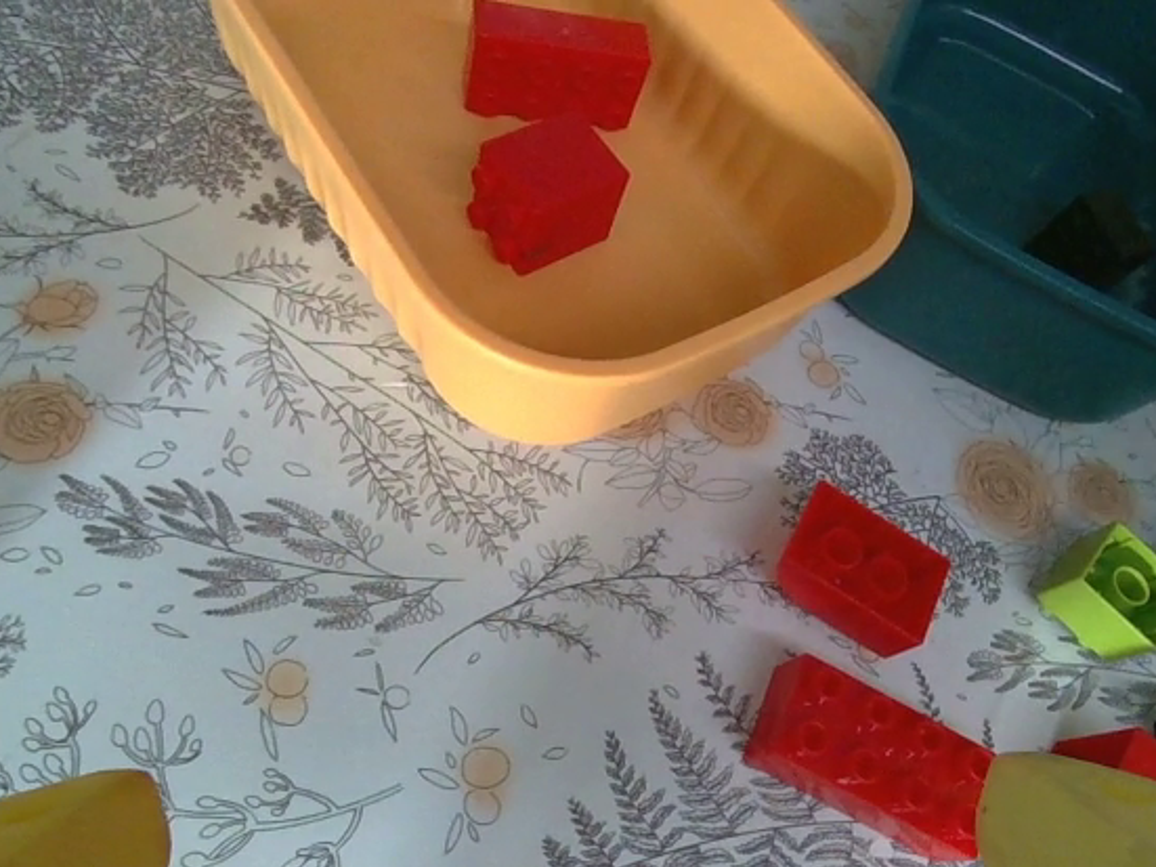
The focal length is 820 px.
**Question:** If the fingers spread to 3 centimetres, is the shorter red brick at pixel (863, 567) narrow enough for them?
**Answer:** no

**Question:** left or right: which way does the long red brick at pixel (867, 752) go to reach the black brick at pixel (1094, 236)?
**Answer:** right

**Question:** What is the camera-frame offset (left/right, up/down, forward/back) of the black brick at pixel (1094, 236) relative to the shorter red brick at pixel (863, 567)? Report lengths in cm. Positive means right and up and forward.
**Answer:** (11.8, 12.3, 7.3)

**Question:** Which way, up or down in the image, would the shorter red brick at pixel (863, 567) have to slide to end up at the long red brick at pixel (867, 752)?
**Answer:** down

